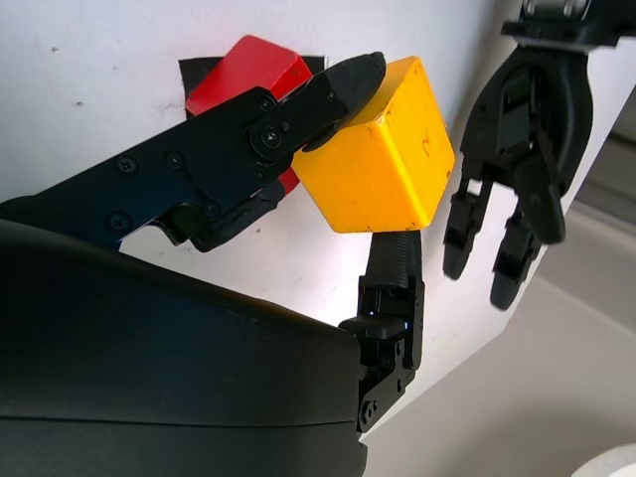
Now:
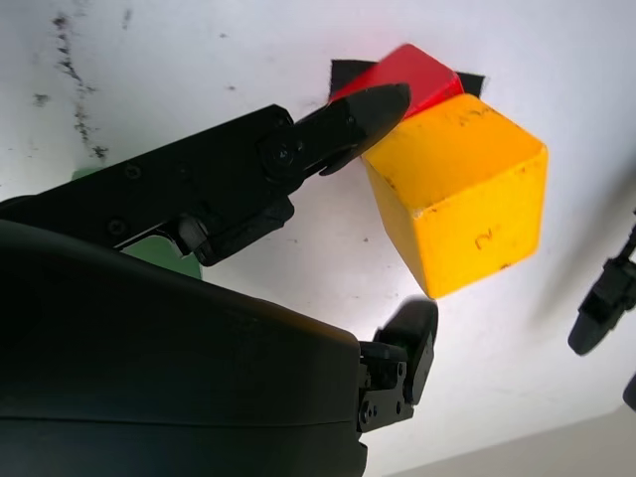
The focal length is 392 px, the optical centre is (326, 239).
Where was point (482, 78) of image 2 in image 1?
[322, 58]
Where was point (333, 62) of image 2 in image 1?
[180, 62]
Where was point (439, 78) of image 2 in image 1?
[283, 59]
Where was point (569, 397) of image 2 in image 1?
[469, 328]
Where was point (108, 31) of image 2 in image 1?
out of view
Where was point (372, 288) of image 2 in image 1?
[276, 276]
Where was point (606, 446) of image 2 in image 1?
[505, 358]
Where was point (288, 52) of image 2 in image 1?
[132, 57]
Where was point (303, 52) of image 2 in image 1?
[148, 55]
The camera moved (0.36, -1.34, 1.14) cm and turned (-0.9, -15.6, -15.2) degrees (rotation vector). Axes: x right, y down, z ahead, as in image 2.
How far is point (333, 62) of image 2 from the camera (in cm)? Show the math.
In image 1: (180, 62)
Lens distortion: small
Corrected for the turn = (180, 62) rotated by (0.9, 15.6, 15.2) degrees = (340, 45)
Parallax in y = 45 - 62 = -17 px
Pixels from centre = 45 - 239 = -194 px
Depth = (focal length * move down - pixels from centre * move ahead) / parallax = (392 * (-1.34) - (-194) * 1.14) / (-17) = (-525.28 - (-221.16)) / (-17) = -304.12 / (-17) = 17.9 cm
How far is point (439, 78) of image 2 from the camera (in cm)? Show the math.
In image 1: (283, 59)
Lens distortion: small
Corrected for the turn = (283, 59) rotated by (0.9, 15.6, 15.2) degrees = (441, 56)
Parallax in y = 56 - 78 = -22 px
Pixels from centre = 56 - 239 = -183 px
Depth = (focal length * move down - pixels from centre * move ahead) / parallax = (392 * (-1.34) - (-183) * 1.14) / (-22) = (-525.28 - (-208.62)) / (-22) = -316.66 / (-22) = 14.4 cm
